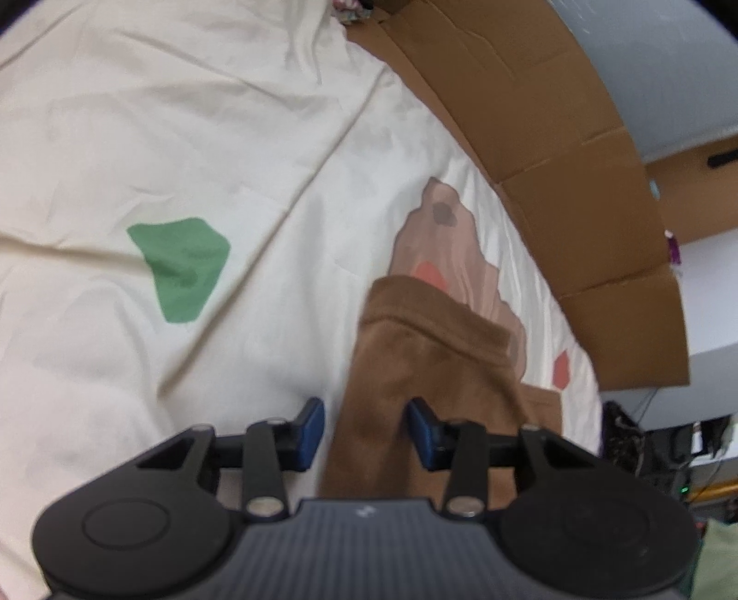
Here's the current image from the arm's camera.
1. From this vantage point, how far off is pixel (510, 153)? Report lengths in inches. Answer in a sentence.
Pixel (510, 153) sits about 16.2 inches away.
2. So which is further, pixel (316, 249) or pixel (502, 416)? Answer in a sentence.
Pixel (502, 416) is more distant.
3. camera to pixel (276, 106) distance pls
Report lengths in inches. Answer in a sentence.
It's about 6.4 inches away.
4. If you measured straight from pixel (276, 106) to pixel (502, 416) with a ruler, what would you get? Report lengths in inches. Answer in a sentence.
It's about 9.9 inches.
